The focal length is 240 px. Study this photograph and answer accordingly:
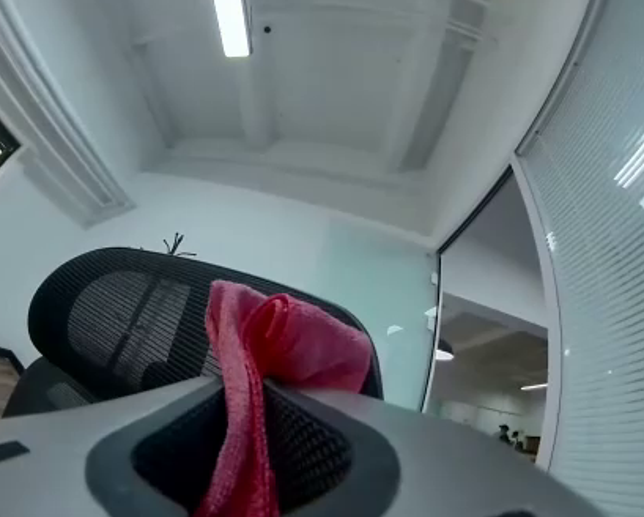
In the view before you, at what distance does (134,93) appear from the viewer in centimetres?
172.5

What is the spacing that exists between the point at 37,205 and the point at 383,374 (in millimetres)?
3143

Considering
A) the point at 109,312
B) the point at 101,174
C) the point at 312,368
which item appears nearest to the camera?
the point at 312,368

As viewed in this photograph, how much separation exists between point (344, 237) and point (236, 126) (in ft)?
5.983

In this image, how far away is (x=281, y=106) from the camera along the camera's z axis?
7.343ft

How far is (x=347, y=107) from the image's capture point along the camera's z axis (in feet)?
7.176

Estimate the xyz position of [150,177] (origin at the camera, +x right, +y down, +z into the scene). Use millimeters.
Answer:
(-1834, -936, 2090)

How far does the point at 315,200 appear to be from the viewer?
7.101 ft

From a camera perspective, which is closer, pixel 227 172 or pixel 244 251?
pixel 244 251

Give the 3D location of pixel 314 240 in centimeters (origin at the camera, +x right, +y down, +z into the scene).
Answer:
(-5.7, -13.9, 184.0)

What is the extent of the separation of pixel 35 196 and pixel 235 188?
6.403 ft

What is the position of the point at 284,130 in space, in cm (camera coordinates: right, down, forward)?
(-36.3, -144.7, 248.9)

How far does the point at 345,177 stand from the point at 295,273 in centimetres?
123.8

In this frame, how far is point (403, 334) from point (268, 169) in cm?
192.8

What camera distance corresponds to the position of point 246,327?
0.102 m

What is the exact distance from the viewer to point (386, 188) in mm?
2379

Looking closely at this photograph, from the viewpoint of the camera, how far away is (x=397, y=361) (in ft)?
4.740

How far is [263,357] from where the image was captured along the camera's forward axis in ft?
0.324

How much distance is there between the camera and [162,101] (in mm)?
2089

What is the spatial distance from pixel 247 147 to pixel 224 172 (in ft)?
1.609

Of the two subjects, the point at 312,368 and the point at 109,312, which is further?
the point at 109,312

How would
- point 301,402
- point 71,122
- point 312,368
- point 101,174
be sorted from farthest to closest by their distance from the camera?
point 101,174 → point 71,122 → point 312,368 → point 301,402

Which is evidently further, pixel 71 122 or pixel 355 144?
pixel 355 144
